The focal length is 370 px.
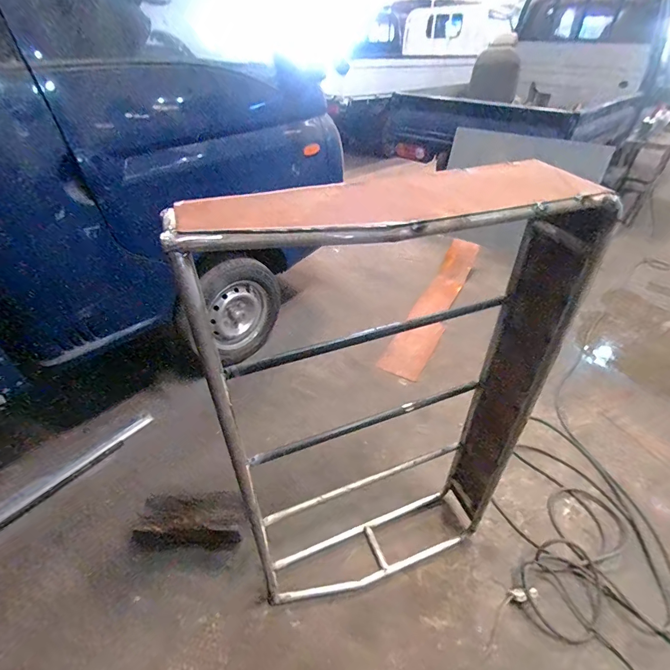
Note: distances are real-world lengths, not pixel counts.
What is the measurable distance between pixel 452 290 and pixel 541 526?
1.66m

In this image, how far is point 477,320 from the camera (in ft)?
6.83

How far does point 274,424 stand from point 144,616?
100.5 centimetres

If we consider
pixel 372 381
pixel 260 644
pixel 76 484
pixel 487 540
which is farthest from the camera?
pixel 372 381

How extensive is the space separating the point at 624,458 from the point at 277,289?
6.433 feet

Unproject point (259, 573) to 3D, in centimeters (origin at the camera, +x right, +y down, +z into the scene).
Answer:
(-27.4, 86.9, 136.1)

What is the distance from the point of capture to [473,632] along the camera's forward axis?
1.21 m

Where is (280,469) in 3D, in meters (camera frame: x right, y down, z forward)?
(-0.254, 0.629, 1.739)

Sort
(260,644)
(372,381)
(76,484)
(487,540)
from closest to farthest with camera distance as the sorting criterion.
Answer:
(260,644)
(487,540)
(76,484)
(372,381)

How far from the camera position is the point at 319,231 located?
0.50 metres

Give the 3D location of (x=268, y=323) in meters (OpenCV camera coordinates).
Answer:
(-0.396, -0.066, 2.229)

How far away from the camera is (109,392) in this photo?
174.1 centimetres

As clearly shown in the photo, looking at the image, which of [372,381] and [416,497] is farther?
[372,381]

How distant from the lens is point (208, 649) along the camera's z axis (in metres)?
1.23

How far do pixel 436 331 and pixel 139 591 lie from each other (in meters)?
1.81

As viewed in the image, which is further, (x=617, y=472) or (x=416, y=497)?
(x=617, y=472)

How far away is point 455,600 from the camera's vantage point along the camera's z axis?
1.28 meters

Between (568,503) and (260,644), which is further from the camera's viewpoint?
(568,503)

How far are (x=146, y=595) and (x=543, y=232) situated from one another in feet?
5.60

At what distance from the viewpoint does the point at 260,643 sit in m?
1.22

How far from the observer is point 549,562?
4.461ft

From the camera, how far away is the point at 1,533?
152.0 cm

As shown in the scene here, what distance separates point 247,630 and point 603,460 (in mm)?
1674
